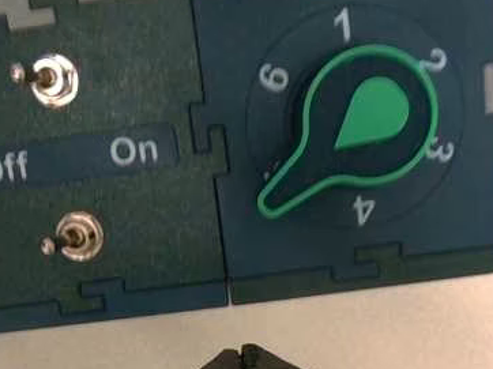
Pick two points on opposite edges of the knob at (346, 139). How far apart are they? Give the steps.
True size ~ 3.9 cm
Edges: (297, 115), (409, 171)
Apparent size = sqrt((409 - 297)**2 + (171 - 115)**2) = 125 px
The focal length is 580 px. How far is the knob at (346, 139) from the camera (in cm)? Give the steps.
Depth = focal length * true size / apparent size = 580 * 3.9 / 125 = 18.1 cm
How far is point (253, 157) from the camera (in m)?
0.200
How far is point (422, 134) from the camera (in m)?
0.179
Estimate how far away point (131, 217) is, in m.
0.205
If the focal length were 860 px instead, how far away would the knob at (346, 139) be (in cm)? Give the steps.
Depth = focal length * true size / apparent size = 860 * 3.9 / 125 = 26.8 cm
